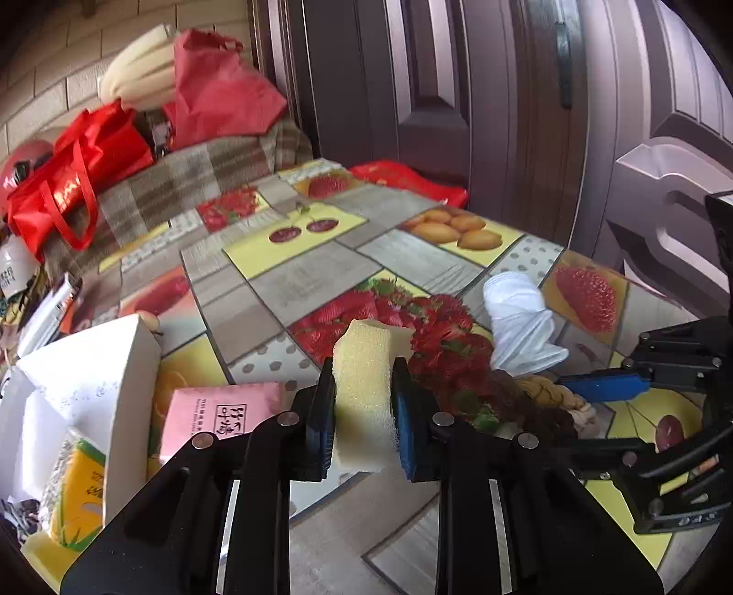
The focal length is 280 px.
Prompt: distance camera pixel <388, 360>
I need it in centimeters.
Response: Roughly 10.6 cm.

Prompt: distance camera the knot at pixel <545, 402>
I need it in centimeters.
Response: Roughly 10.9 cm.

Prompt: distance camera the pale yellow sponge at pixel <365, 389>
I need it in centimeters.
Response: Roughly 9.9 cm.

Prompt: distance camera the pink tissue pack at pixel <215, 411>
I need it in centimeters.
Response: Roughly 12.3 cm.

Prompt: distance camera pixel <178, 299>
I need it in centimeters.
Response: Roughly 25.1 cm.

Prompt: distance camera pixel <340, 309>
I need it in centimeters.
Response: Roughly 21.8 cm.

